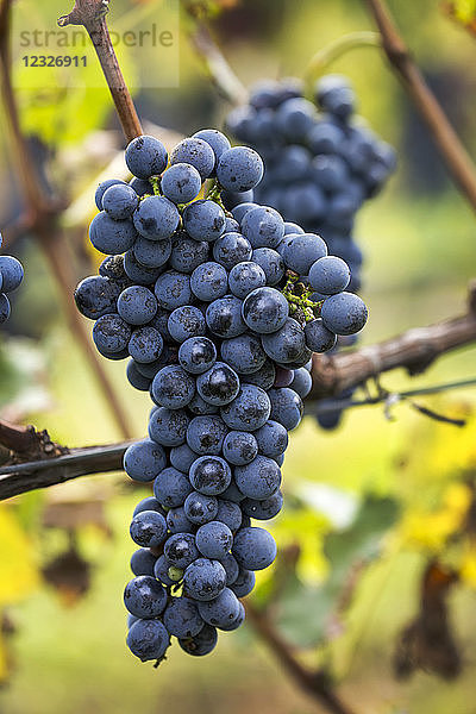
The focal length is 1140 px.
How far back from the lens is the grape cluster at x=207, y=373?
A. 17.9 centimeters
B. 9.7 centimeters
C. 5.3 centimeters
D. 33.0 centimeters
D. 33.0 centimeters
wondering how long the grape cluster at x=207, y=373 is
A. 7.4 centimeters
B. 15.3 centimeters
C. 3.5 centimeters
B. 15.3 centimeters
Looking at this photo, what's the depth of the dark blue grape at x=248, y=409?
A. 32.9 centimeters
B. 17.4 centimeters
A. 32.9 centimeters
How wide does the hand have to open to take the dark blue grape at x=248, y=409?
1.4 centimeters.
